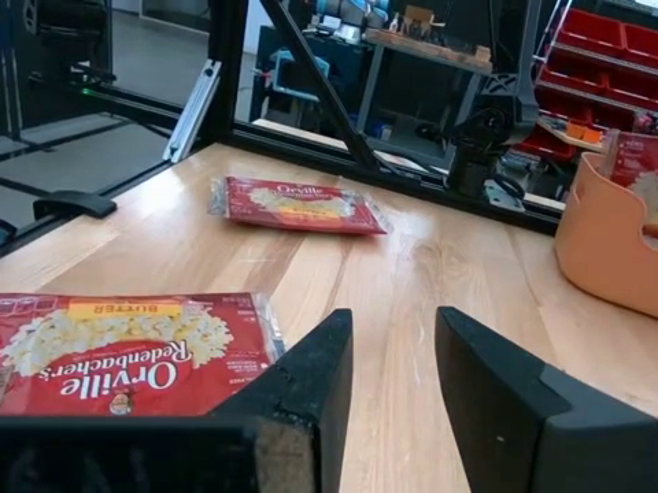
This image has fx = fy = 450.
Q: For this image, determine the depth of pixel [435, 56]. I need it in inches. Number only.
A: 93.3
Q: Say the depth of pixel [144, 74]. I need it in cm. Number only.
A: 339.6
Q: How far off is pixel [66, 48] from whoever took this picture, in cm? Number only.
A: 60.9
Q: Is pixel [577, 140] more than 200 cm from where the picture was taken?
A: yes
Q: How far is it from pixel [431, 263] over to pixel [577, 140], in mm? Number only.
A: 2584
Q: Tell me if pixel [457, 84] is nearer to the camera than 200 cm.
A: no
